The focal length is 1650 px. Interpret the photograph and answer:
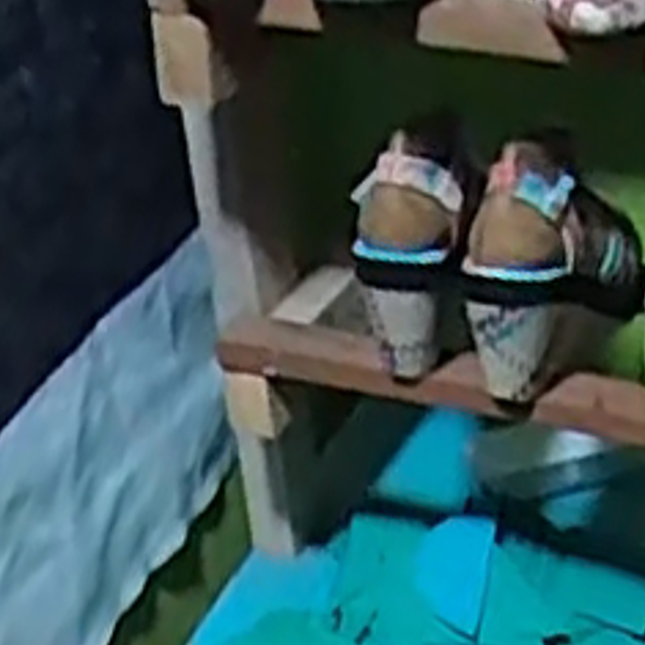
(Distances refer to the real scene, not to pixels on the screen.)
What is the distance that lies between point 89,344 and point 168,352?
0.352 feet

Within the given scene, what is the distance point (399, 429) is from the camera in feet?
4.314

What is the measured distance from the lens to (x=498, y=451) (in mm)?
1334

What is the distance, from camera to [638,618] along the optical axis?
119.1 centimetres

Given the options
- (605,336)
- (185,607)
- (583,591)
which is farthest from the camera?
(185,607)

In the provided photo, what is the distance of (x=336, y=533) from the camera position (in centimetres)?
137.2

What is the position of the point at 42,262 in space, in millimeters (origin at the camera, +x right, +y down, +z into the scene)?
(-176, -37, 1047)

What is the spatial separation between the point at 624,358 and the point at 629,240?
0.252 ft

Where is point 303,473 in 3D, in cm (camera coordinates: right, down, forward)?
(-1.5, 12.1, 132.0)

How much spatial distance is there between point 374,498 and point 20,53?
53.1cm

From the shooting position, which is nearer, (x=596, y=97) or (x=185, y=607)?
(x=596, y=97)

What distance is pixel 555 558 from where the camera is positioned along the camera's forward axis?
122.9 cm

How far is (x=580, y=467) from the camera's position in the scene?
52.44 inches

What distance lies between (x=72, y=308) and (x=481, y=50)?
341 mm

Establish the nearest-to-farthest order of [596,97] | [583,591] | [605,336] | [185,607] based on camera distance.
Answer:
[596,97] → [605,336] → [583,591] → [185,607]

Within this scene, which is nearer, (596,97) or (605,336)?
(596,97)

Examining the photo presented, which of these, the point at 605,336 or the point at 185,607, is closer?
the point at 605,336

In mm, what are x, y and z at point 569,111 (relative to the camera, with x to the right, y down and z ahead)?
(144, -123, 978)

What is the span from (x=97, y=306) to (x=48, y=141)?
0.459 ft

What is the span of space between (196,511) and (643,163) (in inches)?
19.72

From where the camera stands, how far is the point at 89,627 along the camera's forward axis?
1.195m

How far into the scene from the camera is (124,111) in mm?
1072

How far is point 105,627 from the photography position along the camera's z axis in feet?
4.042
